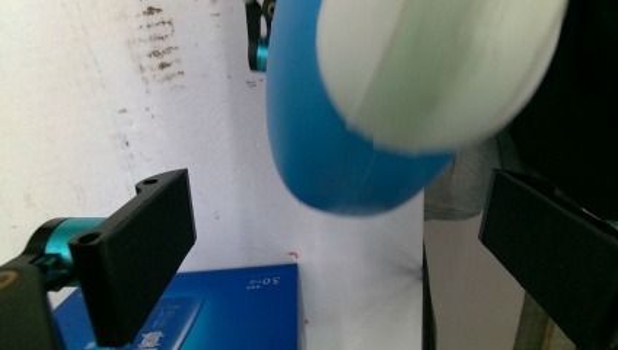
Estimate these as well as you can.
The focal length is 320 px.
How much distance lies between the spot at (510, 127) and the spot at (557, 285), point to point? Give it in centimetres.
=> 36.6 cm.
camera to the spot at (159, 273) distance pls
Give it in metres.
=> 0.083 m.
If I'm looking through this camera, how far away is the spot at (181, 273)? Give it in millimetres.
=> 355 mm.
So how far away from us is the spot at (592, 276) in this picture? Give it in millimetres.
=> 65 mm.
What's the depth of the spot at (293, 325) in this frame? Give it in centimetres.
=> 27.3 cm.
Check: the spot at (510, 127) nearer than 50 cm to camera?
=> Yes.
